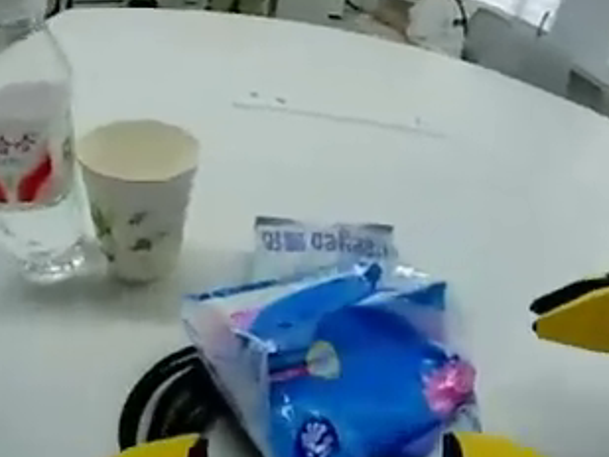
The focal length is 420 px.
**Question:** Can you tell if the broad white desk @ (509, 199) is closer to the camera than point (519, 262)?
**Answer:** nope

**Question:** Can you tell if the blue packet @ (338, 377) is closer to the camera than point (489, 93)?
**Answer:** yep

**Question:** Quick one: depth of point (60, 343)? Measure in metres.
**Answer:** 0.200 metres

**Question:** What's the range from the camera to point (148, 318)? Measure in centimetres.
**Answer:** 22.9 centimetres

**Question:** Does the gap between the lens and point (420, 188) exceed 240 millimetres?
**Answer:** yep

